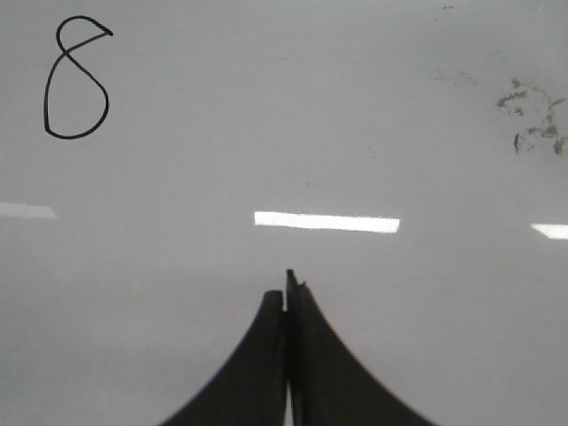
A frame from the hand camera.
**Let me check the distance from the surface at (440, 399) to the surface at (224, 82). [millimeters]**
Approx. 284 mm.

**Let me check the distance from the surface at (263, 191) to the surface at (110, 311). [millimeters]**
Approx. 143 mm.

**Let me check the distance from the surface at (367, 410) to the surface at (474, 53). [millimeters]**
Approx. 339 mm.

